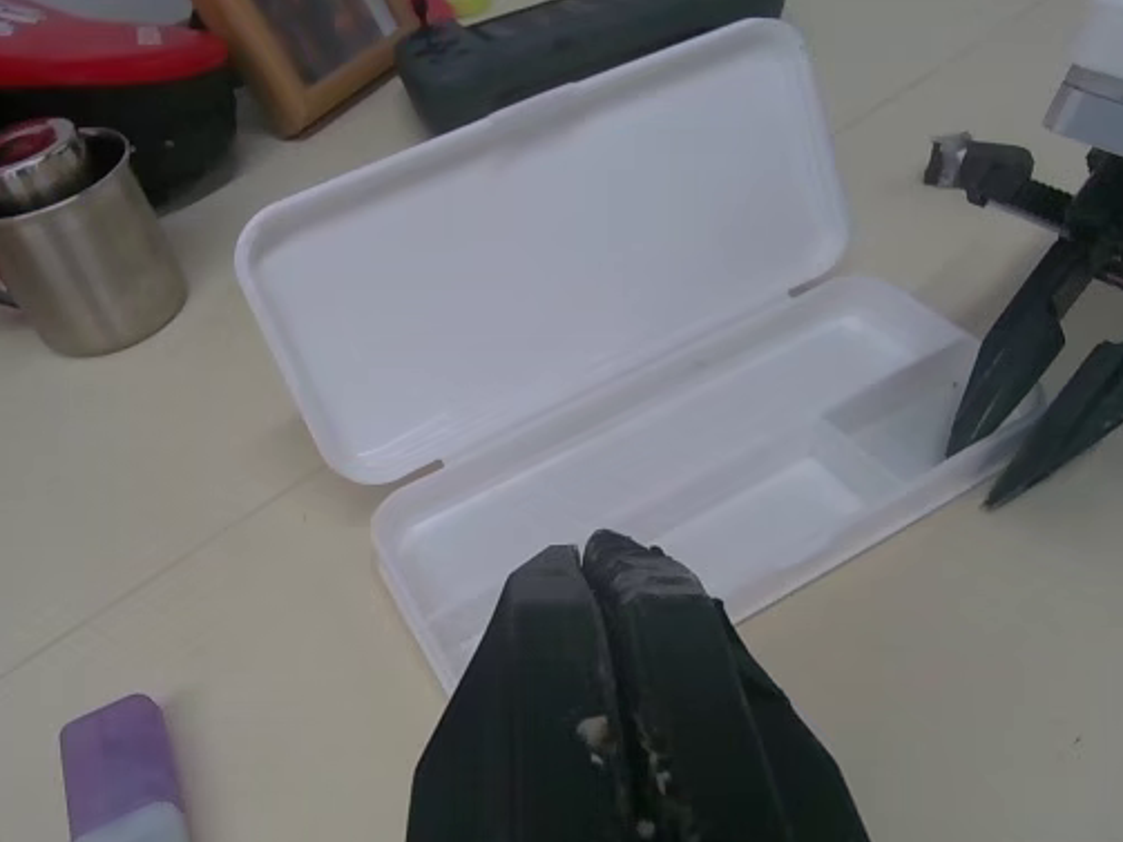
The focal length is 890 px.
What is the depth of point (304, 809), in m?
0.240
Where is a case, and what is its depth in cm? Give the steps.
Pixel: (561, 302)
Endpoints: (520, 104), (769, 601)
Size in pixels = sqrt((769 - 520)**2 + (601 - 104)**2) = 556 px
Actual size ~ 17.2 cm
Depth = focal length * actual size / size in pixels = 890 * 17.2 / 556 = 27.5 cm
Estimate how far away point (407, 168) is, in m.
0.271
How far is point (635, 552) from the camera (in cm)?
8.6
